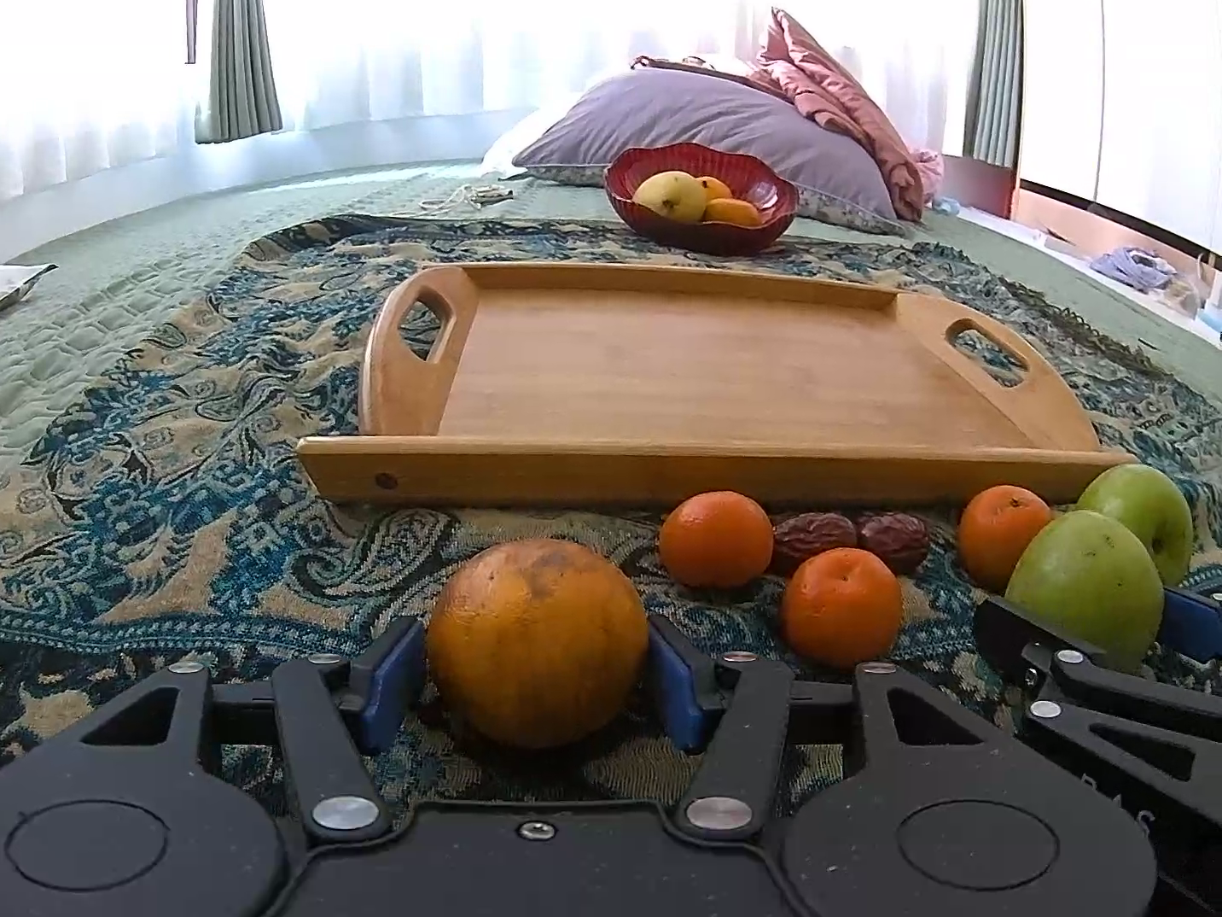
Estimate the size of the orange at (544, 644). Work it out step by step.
Actual size: about 4.7 cm
Edges: (427, 644), (648, 644)
Size in pixels = 648 - 427 = 221 px
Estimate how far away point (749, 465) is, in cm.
20.8
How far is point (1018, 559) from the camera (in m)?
0.169
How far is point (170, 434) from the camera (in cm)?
26.8
